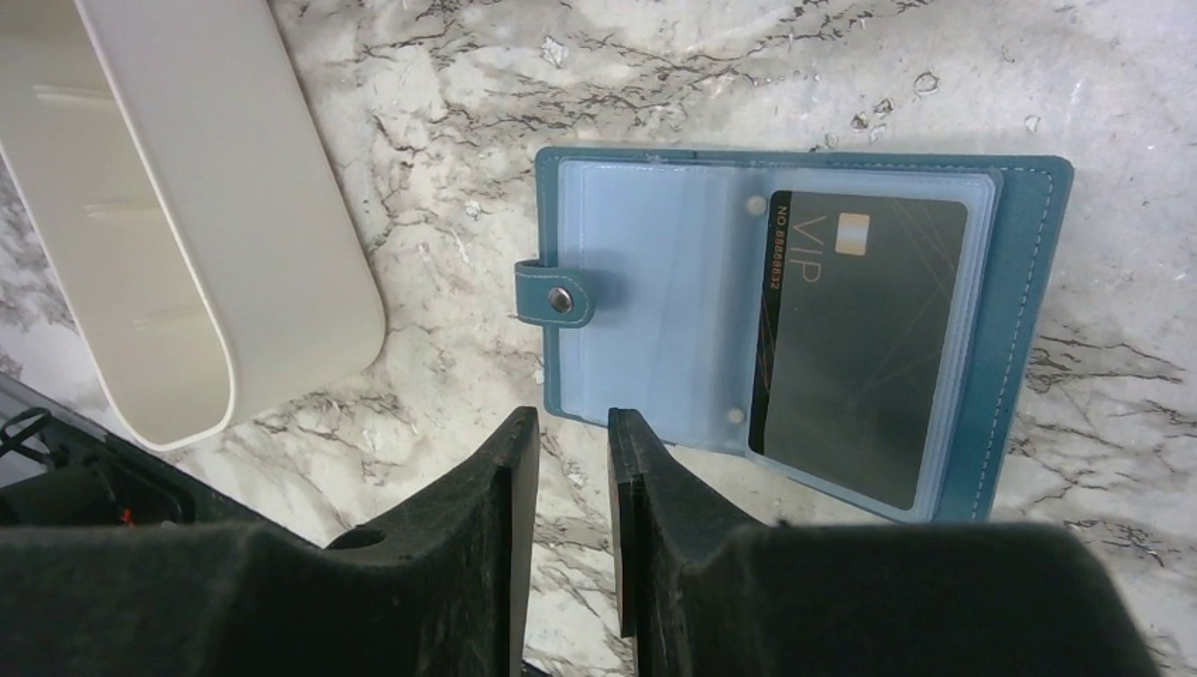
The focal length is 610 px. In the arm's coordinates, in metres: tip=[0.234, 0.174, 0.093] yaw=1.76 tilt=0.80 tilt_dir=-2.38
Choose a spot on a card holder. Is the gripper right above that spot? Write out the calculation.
Card holder: at (637, 289)
Spot straight below the gripper: (680, 354)
Gap right in the picture: about -0.015 m
Gap up in the picture: about 0.021 m
Picture right, in the arm's axes = (cos(yaw), sin(yaw)) = (cos(1.76), sin(1.76)) = (-0.188, 0.982)
Picture up, in the arm's axes = (-sin(yaw), cos(yaw)) = (-0.982, -0.188)
Move = gap right * picture right + gap up * picture up = -0.015 * (-0.188, 0.982) + 0.021 * (-0.982, -0.188) = (-0.018, -0.019) m
Goal = tip + move = (0.234, 0.174) + (-0.018, -0.019) = (0.216, 0.155) m
Length of the move = sqrt((-0.018)^2 + (-0.019)^2) = 0.026 m
Lined up (within 0.02 m)? 0.026 >= 0.02, so no
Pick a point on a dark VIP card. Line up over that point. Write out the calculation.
Dark VIP card: at (861, 260)
Spot straight below the gripper: (680, 354)
Gap right in the picture: about 0.056 m
Gap up in the picture: about 0.035 m
Picture right, in the arm's axes = (cos(yaw), sin(yaw)) = (cos(1.76), sin(1.76)) = (-0.188, 0.982)
Picture up, in the arm's axes = (-sin(yaw), cos(yaw)) = (-0.982, -0.188)
Move = gap right * picture right + gap up * picture up = 0.056 * (-0.188, 0.982) + 0.035 * (-0.982, -0.188) = (-0.045, 0.048) m
Goal = tip + move = (0.234, 0.174) + (-0.045, 0.048) = (0.189, 0.222) m
Length of the move = sqrt((-0.045)^2 + 0.048^2) = 0.066 m
Lined up already (within 0.02 m)? 0.066 >= 0.02, so no
